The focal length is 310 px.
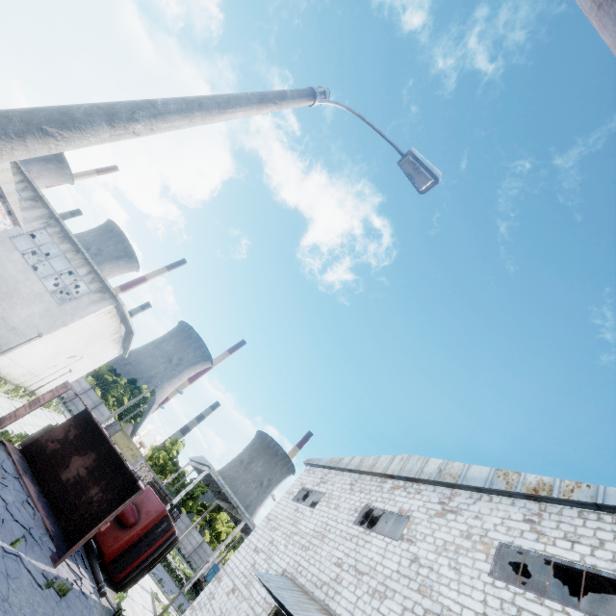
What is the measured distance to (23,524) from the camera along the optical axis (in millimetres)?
10344

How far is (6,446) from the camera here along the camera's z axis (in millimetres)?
13312

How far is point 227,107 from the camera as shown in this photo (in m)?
4.09

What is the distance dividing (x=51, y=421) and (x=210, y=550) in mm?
41729

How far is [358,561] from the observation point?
11.8m

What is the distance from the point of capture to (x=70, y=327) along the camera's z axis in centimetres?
2067

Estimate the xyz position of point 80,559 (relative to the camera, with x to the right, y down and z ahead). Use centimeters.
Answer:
(-942, 1041, 1274)

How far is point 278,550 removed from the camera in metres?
15.6

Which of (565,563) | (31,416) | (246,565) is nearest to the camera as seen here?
(565,563)

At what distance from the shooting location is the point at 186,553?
5162 cm

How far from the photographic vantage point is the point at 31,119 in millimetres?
2764

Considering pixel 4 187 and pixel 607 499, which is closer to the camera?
pixel 607 499

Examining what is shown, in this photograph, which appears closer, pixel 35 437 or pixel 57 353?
pixel 35 437

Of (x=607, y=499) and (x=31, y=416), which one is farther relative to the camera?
(x=31, y=416)

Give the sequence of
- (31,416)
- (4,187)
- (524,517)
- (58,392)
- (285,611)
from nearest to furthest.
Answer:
(524,517)
(4,187)
(285,611)
(58,392)
(31,416)

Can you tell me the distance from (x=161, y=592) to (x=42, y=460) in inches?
584

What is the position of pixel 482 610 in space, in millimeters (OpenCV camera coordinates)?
(4526, 7843, 7980)

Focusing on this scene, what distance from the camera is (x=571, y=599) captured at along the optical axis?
34.6 ft

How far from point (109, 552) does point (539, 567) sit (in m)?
17.4

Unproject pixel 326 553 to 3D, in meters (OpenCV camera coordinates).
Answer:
(0.81, 10.55, 13.22)

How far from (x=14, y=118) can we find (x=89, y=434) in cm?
1702

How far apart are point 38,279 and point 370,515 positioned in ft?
85.9

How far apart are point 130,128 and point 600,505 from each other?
12.9 meters
